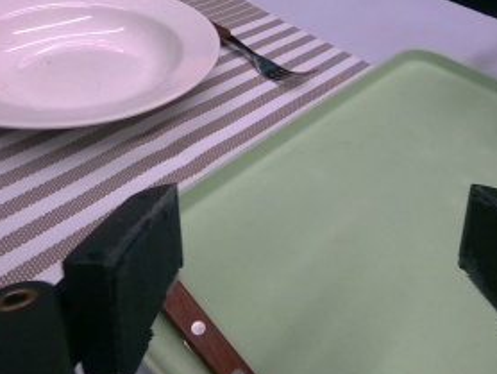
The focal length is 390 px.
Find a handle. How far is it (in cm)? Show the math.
Position in the image: (206, 344)
Edges: (198, 353), (220, 335)
Size in pixels = sqrt((220 - 198)**2 + (353 - 335)**2) = 28 px
Actual size ~ 1.1 cm
Distance = focal length * actual size / size in pixels = 390 * 1.1 / 28 = 15.3 cm
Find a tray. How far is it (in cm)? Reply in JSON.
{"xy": [374, 203], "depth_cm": 25.0}
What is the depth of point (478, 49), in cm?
44.3
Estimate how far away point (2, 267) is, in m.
0.191
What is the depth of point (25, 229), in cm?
20.8
